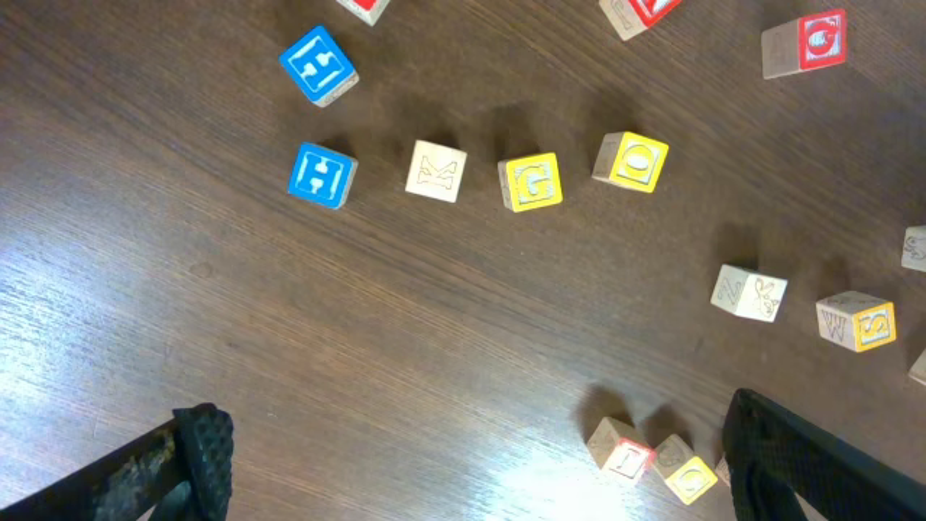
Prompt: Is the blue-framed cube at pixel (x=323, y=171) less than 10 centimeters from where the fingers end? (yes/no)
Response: No

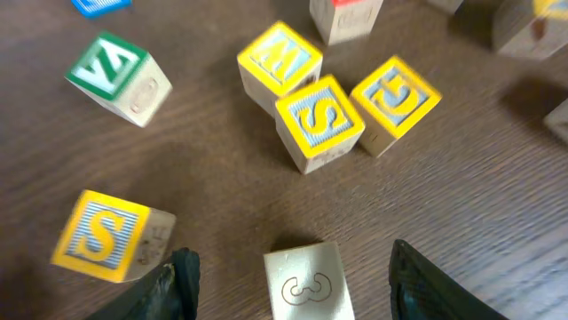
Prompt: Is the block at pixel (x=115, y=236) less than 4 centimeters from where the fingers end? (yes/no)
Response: No

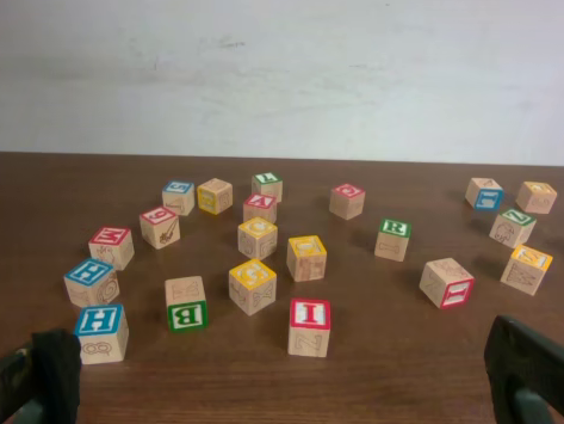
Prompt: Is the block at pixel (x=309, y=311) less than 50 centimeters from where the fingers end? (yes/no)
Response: Yes

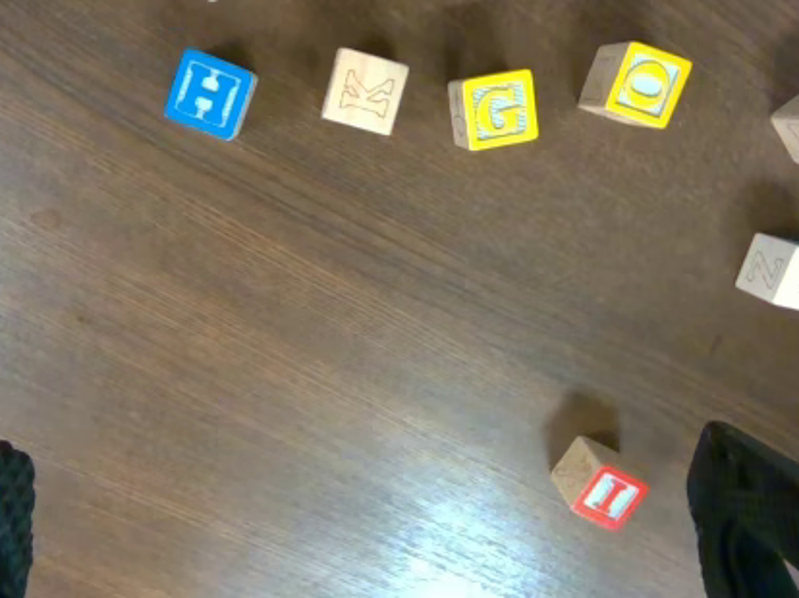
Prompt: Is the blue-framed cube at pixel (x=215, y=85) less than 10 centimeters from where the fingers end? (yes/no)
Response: No

